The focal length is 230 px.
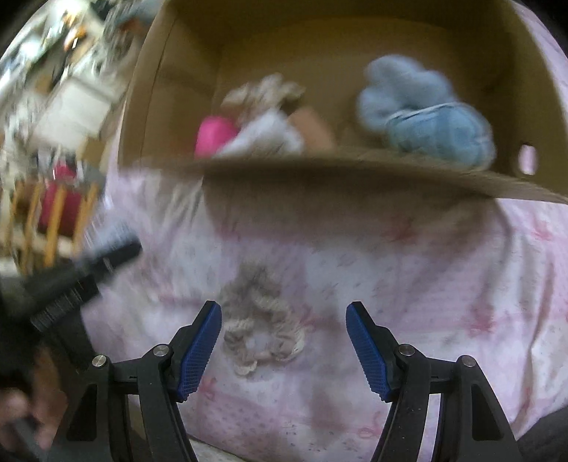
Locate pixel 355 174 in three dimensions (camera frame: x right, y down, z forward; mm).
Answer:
(51, -41, 155)

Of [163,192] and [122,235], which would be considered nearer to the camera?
[122,235]

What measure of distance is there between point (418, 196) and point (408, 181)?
0.013m

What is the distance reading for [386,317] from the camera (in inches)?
4.95

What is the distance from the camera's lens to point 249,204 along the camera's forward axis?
179mm

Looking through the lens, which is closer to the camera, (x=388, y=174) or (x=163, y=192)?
(x=388, y=174)

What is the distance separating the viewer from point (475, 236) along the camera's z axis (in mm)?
113

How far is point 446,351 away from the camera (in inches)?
3.94

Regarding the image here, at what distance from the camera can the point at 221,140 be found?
172mm

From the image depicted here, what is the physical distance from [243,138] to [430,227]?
0.473ft

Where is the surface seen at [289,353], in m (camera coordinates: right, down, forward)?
(0.004, 0.080, 0.134)

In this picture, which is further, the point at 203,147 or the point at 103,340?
the point at 103,340

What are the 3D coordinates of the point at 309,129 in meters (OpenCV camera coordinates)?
(0.020, -0.082, 0.169)

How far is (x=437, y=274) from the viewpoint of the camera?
0.119 meters

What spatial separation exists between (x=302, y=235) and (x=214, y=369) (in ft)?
0.404

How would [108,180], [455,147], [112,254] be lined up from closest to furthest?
[455,147] → [112,254] → [108,180]

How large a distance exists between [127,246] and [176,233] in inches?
2.36

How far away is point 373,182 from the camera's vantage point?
5.88 inches

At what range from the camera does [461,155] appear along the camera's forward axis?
85mm

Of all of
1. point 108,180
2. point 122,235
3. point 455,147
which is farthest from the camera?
point 108,180

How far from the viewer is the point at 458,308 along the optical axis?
0.349 feet

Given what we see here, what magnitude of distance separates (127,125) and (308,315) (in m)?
0.192

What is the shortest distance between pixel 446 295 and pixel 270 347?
0.123m
